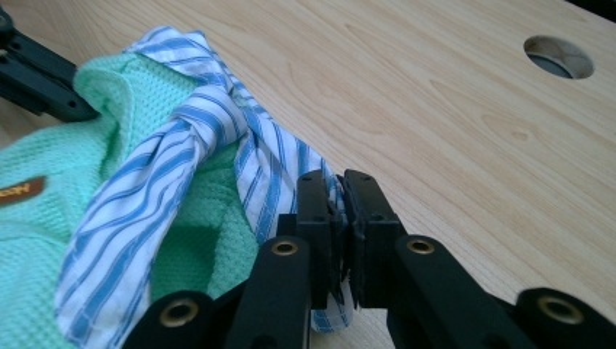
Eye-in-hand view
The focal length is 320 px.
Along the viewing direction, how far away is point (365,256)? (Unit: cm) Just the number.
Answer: 7.5
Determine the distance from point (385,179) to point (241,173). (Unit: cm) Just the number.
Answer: 8.1
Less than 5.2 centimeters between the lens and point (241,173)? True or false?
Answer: False.
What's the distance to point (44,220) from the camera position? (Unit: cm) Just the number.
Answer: 10.9
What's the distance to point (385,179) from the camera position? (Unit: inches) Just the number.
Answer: 6.4
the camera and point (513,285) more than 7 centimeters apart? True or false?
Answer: True.
